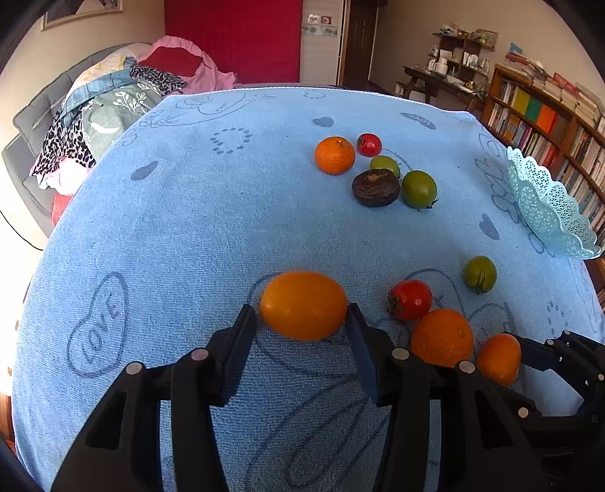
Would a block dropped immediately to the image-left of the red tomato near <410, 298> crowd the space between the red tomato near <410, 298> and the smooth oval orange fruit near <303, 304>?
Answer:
yes
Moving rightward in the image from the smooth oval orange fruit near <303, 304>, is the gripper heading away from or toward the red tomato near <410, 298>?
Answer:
toward
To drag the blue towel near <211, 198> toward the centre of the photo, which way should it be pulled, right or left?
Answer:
right
